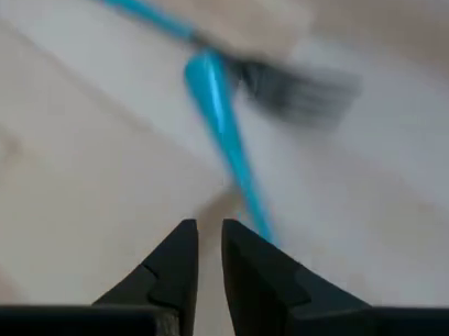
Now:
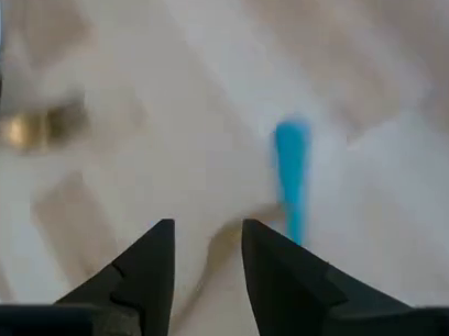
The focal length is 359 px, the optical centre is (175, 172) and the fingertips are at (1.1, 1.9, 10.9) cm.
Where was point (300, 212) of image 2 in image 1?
[256, 195]
